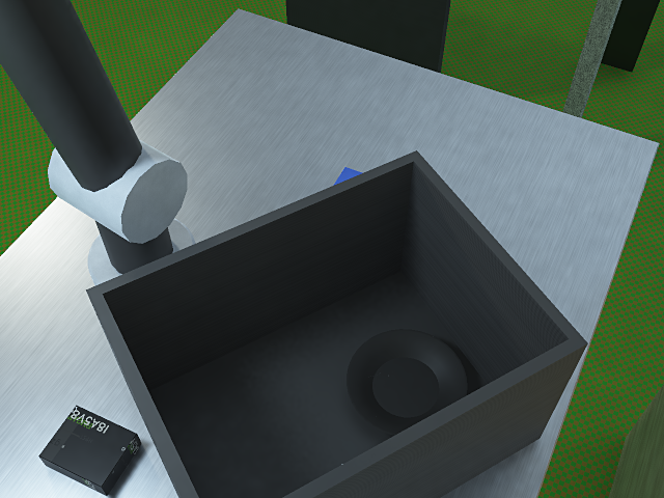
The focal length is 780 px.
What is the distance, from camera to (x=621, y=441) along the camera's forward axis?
189.0cm

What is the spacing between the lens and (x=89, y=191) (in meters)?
0.89

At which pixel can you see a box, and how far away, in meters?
[90,449], 0.887 meters

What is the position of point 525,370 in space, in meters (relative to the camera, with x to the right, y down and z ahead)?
(0.182, 0.115, 0.733)

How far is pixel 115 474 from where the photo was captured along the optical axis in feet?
2.90

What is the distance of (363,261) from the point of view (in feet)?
3.29

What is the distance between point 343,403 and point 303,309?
0.443ft

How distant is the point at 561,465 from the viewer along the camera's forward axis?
6.080ft

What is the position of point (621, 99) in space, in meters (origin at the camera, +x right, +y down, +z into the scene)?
(0.988, -0.511, 2.645)

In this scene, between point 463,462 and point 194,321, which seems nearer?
point 463,462

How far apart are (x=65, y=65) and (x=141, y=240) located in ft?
0.85

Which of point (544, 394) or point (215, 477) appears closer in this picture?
point (544, 394)

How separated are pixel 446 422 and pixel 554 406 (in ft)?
0.69

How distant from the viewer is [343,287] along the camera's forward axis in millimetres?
1024

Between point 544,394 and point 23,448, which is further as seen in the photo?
point 23,448

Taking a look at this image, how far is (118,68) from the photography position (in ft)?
8.97

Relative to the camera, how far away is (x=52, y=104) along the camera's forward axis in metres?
0.76

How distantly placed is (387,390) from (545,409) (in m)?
0.20
